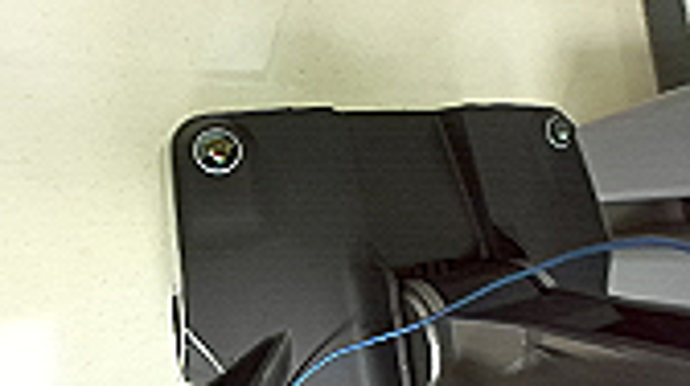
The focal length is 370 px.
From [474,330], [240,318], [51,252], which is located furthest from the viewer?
[51,252]

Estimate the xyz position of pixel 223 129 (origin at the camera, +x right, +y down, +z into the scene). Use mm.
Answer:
(-145, -77, 450)

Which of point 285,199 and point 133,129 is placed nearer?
point 285,199

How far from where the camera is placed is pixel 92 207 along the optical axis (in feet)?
2.146

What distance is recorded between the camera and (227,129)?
45.3cm

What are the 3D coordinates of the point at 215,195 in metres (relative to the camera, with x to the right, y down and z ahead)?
(-0.152, 0.002, 0.440)

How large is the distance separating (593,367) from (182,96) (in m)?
0.741

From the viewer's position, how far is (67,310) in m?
0.622

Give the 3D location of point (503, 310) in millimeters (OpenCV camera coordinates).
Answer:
(154, 114, 364)

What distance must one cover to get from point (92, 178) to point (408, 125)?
1.829ft

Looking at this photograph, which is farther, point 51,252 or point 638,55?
point 638,55

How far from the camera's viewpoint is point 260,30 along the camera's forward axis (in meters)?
0.794

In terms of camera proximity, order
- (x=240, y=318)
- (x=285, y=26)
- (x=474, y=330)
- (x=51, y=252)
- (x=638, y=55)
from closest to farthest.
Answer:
(x=474, y=330), (x=240, y=318), (x=51, y=252), (x=285, y=26), (x=638, y=55)

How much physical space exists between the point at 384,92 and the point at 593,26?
30.96 inches

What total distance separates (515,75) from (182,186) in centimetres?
94.0

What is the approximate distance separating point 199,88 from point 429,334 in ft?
2.051

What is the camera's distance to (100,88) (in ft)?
2.244

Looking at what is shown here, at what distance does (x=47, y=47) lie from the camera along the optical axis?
0.670 meters

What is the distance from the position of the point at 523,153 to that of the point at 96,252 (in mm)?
733

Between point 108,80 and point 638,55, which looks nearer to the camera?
point 108,80

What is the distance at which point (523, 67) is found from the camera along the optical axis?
1.041 m

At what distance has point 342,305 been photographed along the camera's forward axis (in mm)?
437

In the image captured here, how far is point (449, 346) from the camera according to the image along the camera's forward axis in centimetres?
35.8
